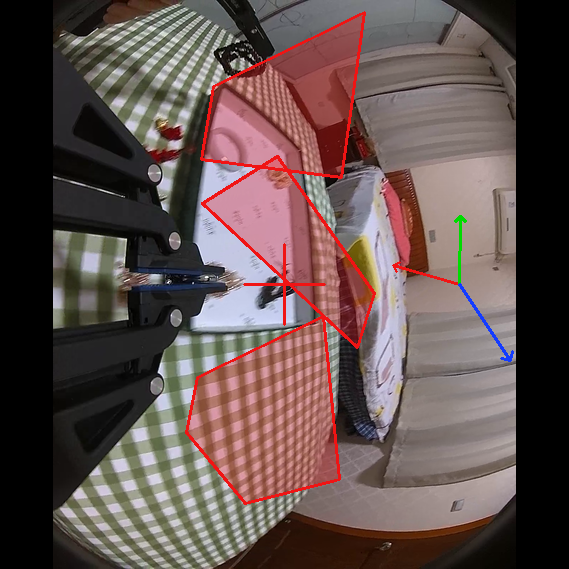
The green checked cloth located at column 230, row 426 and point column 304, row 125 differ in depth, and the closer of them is the green checked cloth located at column 230, row 426.
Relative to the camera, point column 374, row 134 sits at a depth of 1821 millimetres.
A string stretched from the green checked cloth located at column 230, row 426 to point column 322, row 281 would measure 304 millimetres.
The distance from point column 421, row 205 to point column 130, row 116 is 2855 millimetres.
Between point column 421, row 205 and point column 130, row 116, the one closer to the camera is point column 130, row 116.
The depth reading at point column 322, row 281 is 415 millimetres.
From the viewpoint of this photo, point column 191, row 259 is 93 millimetres away.
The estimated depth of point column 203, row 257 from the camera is 213 millimetres.
